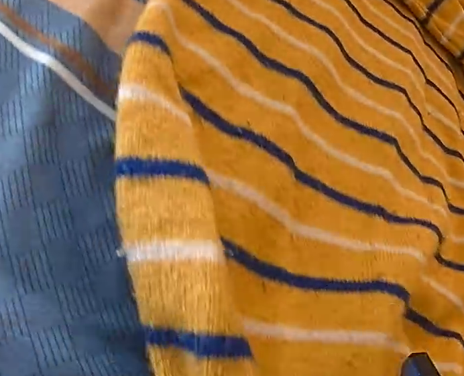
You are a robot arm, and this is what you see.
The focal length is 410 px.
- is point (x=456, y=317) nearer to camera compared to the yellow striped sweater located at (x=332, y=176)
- no
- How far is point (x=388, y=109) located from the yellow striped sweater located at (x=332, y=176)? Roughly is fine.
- 6 centimetres
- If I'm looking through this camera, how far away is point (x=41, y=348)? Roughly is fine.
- 8 centimetres
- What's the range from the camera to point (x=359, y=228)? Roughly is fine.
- 15 centimetres
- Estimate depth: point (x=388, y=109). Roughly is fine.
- 19 centimetres
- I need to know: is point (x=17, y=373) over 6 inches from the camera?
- no
